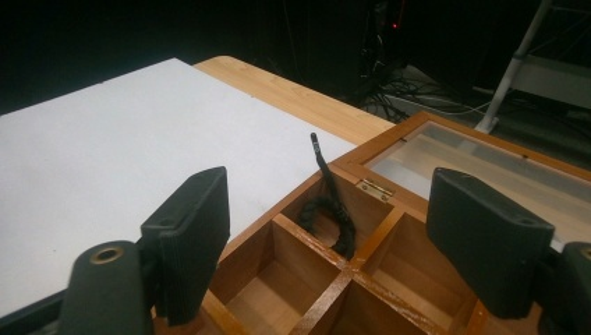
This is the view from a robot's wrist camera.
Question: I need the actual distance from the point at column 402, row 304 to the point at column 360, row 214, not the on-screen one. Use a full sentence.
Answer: distance from the point at column 402, row 304 to the point at column 360, row 214 is roughly 8.4 cm

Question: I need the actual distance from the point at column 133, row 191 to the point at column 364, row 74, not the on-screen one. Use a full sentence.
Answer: distance from the point at column 133, row 191 to the point at column 364, row 74 is roughly 160.3 cm

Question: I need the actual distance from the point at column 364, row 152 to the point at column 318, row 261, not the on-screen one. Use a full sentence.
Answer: distance from the point at column 364, row 152 to the point at column 318, row 261 is roughly 11.5 cm

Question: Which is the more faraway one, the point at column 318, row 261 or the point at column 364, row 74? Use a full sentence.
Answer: Between the point at column 364, row 74 and the point at column 318, row 261, the one that lies farther from the camera is the point at column 364, row 74.

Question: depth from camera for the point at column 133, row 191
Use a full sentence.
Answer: Seen from the camera, the point at column 133, row 191 lies at a depth of 28.6 cm.

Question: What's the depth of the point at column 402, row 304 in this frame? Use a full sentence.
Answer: The range from the camera to the point at column 402, row 304 is 15.5 cm.

